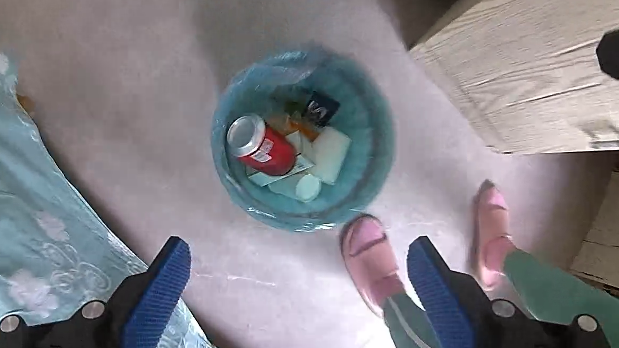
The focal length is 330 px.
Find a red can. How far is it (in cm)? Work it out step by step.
Location: (254, 143)
Opposite edges: (246, 163), (275, 130)
Span in the image = √((275 - 246)² + (163 - 130)²) = 44 px
True span ≈ 6.1 cm
Distance from the camera = focal length · true span / span in the image = 330 · 6.1 / 44 = 45.7 cm
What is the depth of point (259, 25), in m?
0.67
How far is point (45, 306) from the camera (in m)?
0.29
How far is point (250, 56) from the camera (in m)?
0.67
